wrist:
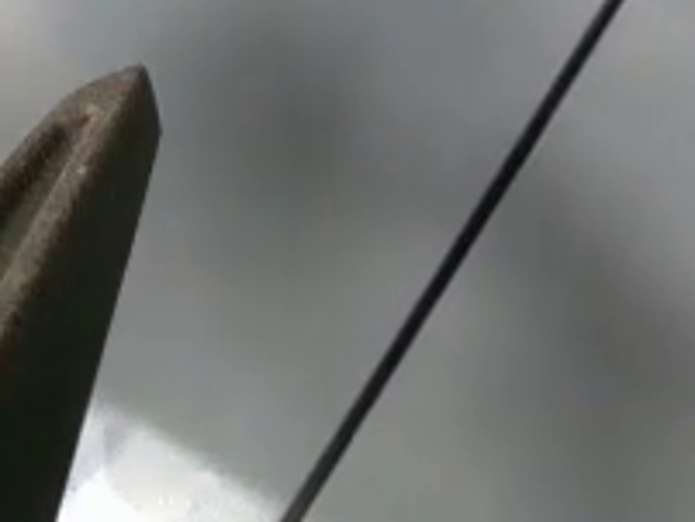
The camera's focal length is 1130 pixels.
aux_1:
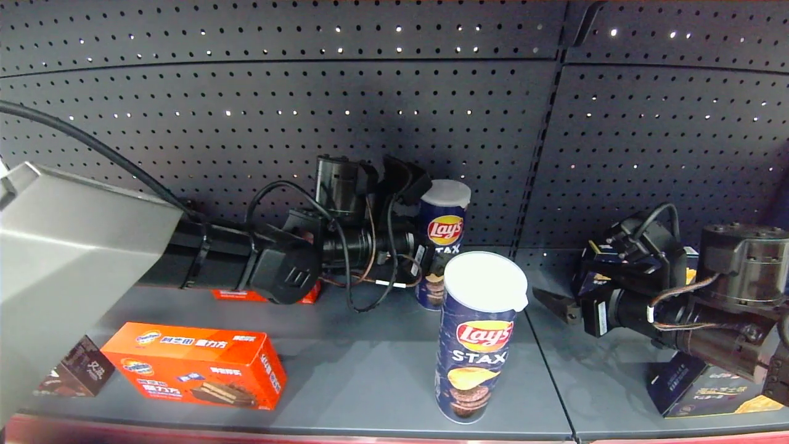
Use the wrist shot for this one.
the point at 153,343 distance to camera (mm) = 221
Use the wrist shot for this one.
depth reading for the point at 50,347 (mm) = 97
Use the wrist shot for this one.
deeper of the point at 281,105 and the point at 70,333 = point at 281,105
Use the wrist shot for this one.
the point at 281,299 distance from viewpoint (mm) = 222
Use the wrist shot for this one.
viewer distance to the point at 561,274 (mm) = 219
